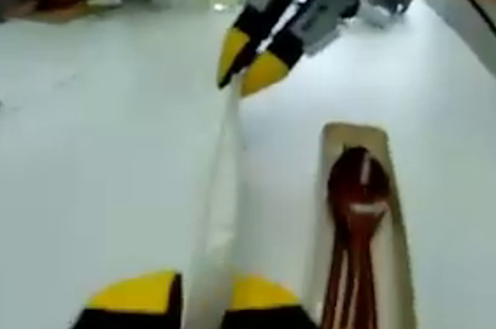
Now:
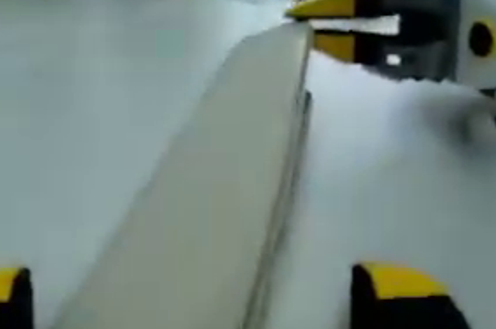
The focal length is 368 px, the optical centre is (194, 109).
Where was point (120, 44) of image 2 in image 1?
[164, 84]
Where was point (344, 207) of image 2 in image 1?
[432, 237]
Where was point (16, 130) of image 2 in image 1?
[97, 199]
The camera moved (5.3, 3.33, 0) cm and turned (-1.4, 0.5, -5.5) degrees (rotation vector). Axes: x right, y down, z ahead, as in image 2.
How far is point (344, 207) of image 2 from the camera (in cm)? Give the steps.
Match in image 1: (432, 237)
Lens distortion: too large to triangulate
Depth by eye ~ 17.9 cm
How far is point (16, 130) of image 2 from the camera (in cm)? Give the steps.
Match in image 1: (97, 199)
Lens distortion: too large to triangulate
Depth by eye ~ 23.8 cm
